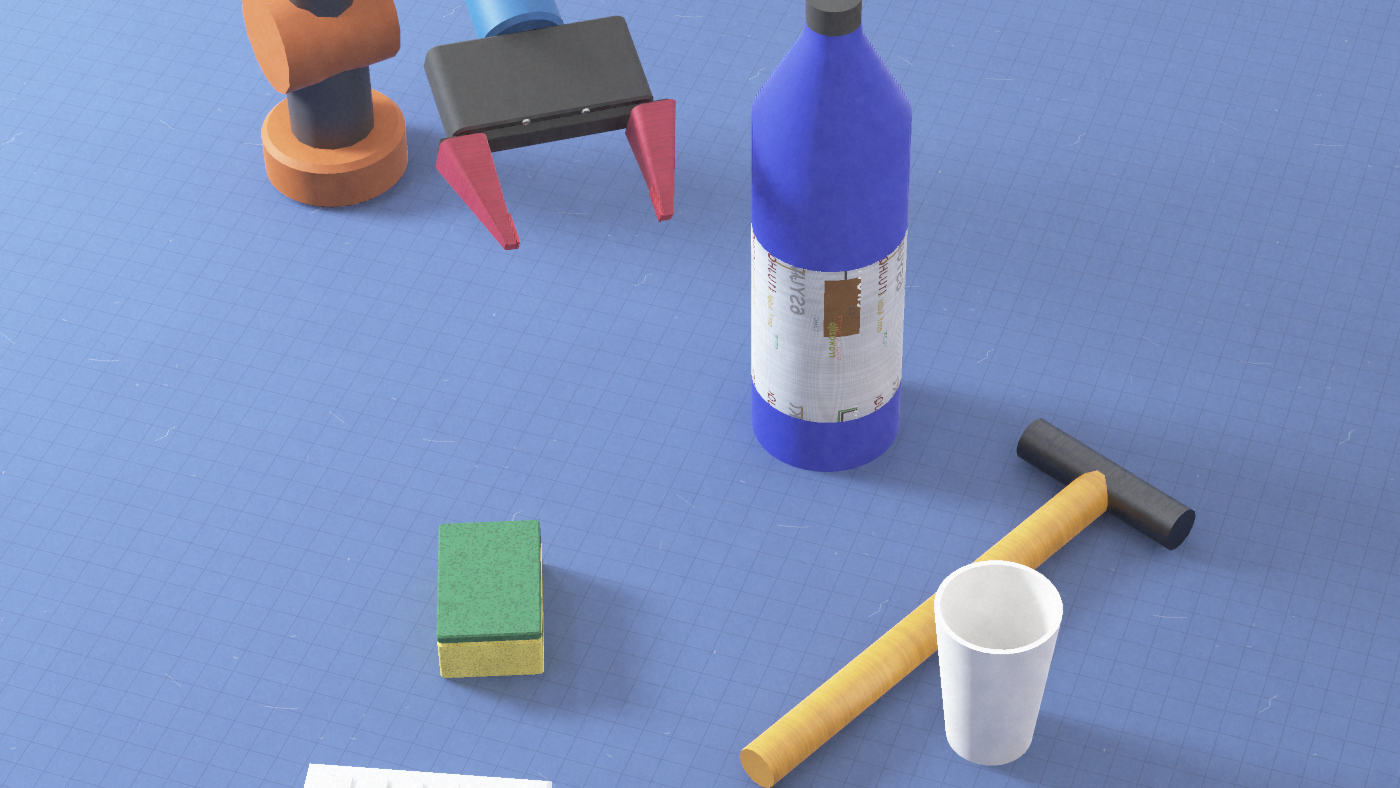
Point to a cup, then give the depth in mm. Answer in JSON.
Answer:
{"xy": [994, 656], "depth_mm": 1665}

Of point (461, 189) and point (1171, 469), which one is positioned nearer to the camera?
point (461, 189)

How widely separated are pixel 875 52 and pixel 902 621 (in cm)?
31.1

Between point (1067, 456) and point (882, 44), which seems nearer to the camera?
point (1067, 456)

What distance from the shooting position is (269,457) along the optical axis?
191.8 centimetres

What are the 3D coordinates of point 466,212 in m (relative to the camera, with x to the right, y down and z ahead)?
(-0.149, -0.116, 2.080)

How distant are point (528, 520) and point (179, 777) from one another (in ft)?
0.80

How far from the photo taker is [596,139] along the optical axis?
6.998 feet

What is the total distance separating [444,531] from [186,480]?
18.0 centimetres

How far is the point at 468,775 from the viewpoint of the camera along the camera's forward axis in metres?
1.72

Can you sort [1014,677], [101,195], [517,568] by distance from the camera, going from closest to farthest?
1. [1014,677]
2. [517,568]
3. [101,195]

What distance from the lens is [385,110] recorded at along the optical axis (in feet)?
6.89

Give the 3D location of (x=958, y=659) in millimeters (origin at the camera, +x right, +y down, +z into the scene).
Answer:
(134, 137, 1681)

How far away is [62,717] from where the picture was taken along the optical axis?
177.1cm

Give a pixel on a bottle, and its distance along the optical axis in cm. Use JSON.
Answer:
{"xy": [828, 246], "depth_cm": 178.5}

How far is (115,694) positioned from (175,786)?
3.05 inches

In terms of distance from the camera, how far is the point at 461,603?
5.845ft

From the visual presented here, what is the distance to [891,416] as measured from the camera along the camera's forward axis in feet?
6.24

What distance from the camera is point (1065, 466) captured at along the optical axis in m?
1.88
